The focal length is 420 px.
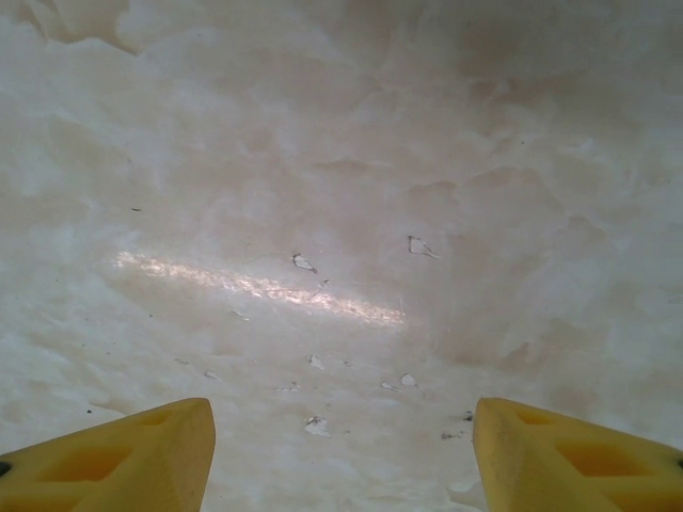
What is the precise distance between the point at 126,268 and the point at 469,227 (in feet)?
0.52

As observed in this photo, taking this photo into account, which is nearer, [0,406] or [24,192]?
[24,192]

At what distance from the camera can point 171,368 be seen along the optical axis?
8.56 inches

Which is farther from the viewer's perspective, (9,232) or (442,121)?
(9,232)

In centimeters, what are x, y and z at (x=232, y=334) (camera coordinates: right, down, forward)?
(-5.4, 3.6, 20.7)

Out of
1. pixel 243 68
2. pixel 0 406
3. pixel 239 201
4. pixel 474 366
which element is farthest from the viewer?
pixel 0 406

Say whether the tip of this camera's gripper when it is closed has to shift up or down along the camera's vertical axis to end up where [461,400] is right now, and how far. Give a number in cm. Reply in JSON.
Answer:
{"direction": "down", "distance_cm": 3.8}

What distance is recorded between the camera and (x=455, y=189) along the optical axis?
175mm

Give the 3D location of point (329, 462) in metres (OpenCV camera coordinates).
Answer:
(-0.007, 0.115, 0.238)

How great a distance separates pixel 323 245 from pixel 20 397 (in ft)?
0.63

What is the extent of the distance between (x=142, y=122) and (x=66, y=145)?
3.6cm

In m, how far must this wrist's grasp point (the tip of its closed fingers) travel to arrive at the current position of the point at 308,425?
0.15

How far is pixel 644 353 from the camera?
0.20 m

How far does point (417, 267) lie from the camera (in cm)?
18.9

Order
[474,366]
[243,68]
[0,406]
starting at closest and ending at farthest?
1. [243,68]
2. [474,366]
3. [0,406]

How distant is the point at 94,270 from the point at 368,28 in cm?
16.2

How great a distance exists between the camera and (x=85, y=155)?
176 millimetres

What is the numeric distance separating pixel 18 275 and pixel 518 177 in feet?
0.77

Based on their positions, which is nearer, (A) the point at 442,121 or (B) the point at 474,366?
(A) the point at 442,121

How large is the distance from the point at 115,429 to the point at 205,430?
1.9 cm

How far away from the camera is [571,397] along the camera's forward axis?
0.21 m

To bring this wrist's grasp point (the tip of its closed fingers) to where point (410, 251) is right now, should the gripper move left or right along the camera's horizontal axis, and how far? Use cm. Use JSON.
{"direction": "right", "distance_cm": 3.0}

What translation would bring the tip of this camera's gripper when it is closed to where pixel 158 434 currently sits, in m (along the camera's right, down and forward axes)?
(-0.032, -0.005, -0.021)

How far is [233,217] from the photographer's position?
0.603 feet

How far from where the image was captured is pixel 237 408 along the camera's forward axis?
8.89 inches

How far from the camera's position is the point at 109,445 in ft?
0.23

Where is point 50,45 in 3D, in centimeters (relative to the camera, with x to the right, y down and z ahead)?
(-11.2, -8.3, 16.0)
